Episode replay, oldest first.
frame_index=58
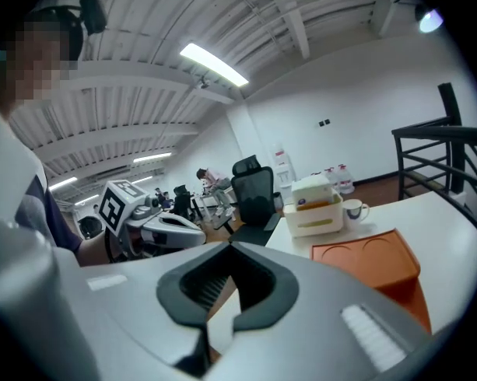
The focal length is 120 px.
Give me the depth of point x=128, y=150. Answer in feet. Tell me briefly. The photo places point x=128, y=150 at a depth of 8.5 feet.
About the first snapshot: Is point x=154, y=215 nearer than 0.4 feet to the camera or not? no
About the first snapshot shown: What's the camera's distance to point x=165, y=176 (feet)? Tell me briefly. Point x=165, y=176 is at a depth of 15.7 feet.
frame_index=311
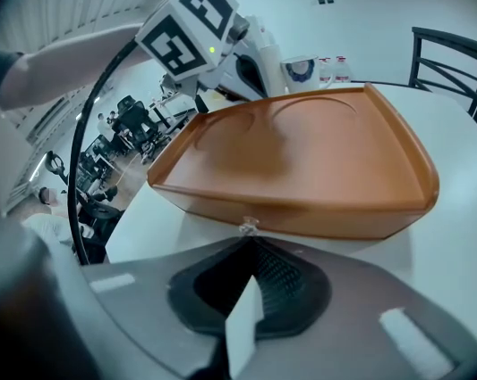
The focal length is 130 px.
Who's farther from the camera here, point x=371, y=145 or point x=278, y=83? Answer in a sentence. Seen from the camera, of point x=371, y=145 and point x=278, y=83 the further one is point x=278, y=83.
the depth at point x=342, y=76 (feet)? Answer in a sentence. The estimated depth of point x=342, y=76 from the camera is 3.6 feet.
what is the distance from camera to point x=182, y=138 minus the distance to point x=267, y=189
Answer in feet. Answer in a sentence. Subtracting the depth of point x=267, y=189 from that of point x=182, y=138 gives 0.3 feet.
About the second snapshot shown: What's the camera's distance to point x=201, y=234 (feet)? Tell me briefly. Point x=201, y=234 lies at roughly 0.6 feet from the camera.
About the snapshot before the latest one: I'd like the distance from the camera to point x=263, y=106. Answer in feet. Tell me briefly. Point x=263, y=106 appears at a camera distance of 7.0 feet.
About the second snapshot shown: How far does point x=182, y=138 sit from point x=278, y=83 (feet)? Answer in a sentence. Taking depth into account, point x=278, y=83 and point x=182, y=138 are 0.7 feet apart.
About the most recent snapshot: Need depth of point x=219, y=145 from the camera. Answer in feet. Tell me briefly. The range from the camera to point x=219, y=145 is 0.4 feet.
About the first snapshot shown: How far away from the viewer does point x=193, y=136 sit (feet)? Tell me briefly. The distance between the lens and point x=193, y=136 is 11.4 feet.
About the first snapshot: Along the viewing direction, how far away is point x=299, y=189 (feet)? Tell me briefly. Along the camera's viewing axis, point x=299, y=189 is 1.2 feet out.
